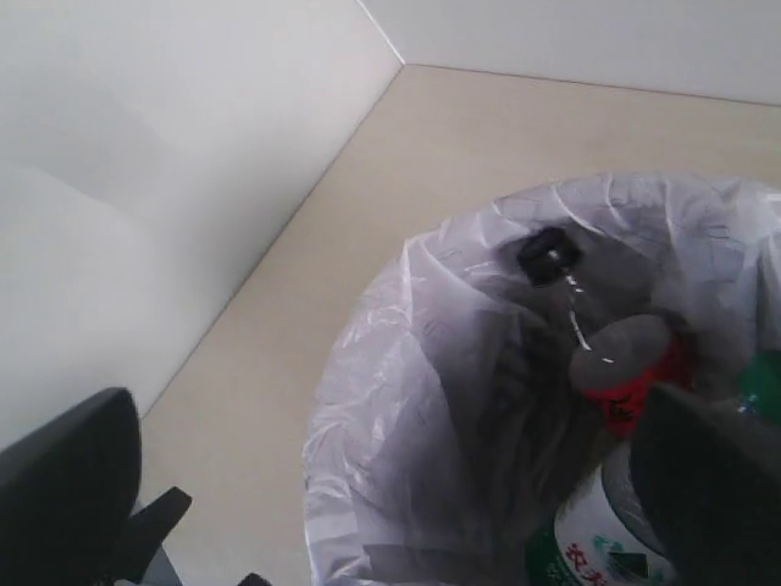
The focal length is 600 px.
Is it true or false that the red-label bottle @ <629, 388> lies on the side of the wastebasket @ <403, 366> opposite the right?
false
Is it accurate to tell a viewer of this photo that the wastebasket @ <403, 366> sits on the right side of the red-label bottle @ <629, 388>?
no
